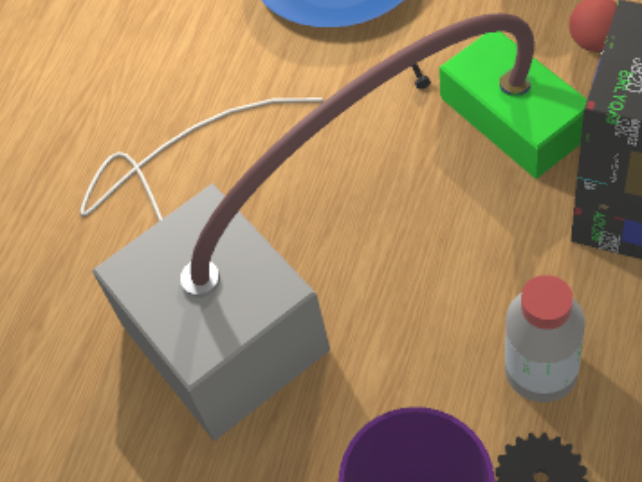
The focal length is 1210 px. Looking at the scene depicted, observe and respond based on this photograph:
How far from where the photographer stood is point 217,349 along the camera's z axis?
759 mm

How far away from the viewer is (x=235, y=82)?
97.5cm

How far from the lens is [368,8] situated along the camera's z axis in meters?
0.982

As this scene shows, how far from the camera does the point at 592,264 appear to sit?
856mm

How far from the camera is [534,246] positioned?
2.848 feet

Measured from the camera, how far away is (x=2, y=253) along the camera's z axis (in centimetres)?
91.7

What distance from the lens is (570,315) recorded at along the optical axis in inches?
29.24
